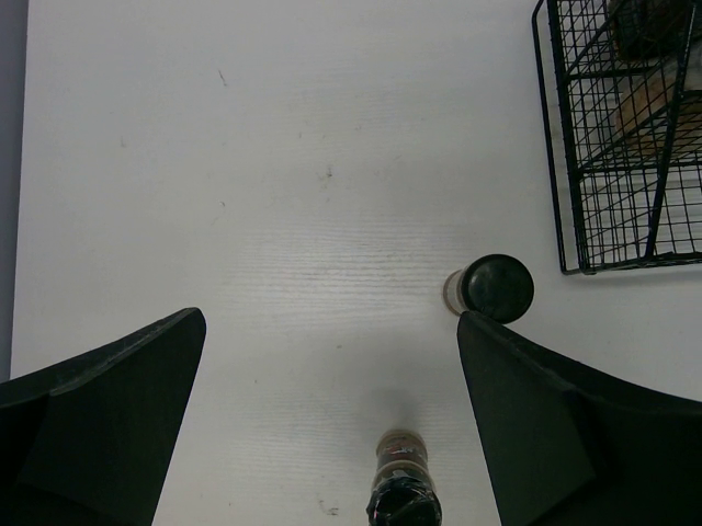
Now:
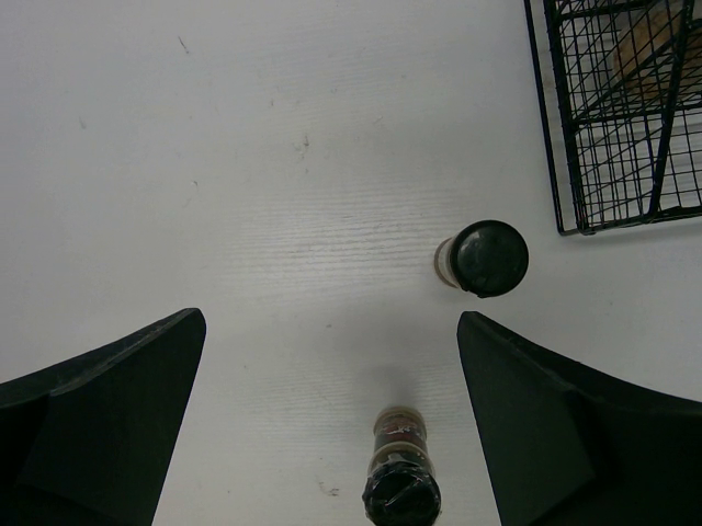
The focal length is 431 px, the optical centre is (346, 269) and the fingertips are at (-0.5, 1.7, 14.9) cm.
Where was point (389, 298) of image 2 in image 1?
[399, 324]
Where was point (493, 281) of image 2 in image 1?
[500, 310]
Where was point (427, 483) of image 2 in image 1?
[429, 499]
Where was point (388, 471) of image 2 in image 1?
[393, 486]
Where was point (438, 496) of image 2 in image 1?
[439, 513]
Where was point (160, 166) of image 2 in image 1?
[191, 185]
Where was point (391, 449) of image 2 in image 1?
[395, 467]
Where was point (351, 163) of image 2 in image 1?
[370, 195]
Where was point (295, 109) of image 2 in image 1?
[321, 142]
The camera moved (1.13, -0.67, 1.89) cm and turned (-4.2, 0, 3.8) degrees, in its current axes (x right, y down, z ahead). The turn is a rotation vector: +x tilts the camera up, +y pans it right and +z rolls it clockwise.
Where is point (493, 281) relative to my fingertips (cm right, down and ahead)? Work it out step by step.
Same point in image 1: (500, 310)
Lens distortion: small
With the camera's turn undone = (500, 310) rotated by (4.2, 0, -3.8) degrees = (501, 268)
Shift in y = 268 - 281 = -13 px
Pixels from centre = 268 - 269 = -1 px
Depth = (focal length * move down - pixels from centre * move ahead) / shift = (431 * (-0.67) - (-1) * 1.89) / (-13) = (-288.77 - (-1.89)) / (-13) = -286.88 / (-13) = 22.1 cm
Right of the camera = (x - centre x) * depth / focal length = (493 - 346) * 22.1 / 431 = 7.5 cm
Down from the camera = (y - centre y) * depth / focal length = (281 - 269) * 22.1 / 431 = 0.6 cm
Offset = (right, down, depth) - fingertips = (7.5, 0.6, 22.1) - (-0.5, 1.7, 14.9) = (8.0, -1.1, 7.2) cm
Between the fingers? no
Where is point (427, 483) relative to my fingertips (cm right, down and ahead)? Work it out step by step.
Same point in image 1: (429, 499)
Lens distortion: small
With the camera's turn undone = (429, 499) rotated by (4.2, 0, -3.8) degrees = (440, 454)
Shift in y = 454 - 483 = -29 px
Pixels from centre = 454 - 269 = 185 px
Depth = (focal length * move down - pixels from centre * move ahead) / shift = (431 * (-0.67) - 185 * 1.89) / (-29) = (-288.77 - 349.65) / (-29) = -638.42 / (-29) = 22.0 cm
Right of the camera ~ 4.2 cm
Down from the camera ~ 11.1 cm
Offset = (right, down, depth) - fingertips = (4.2, 11.1, 22.0) - (-0.5, 1.7, 14.9) = (4.7, 9.4, 7.1) cm
Between the fingers? no
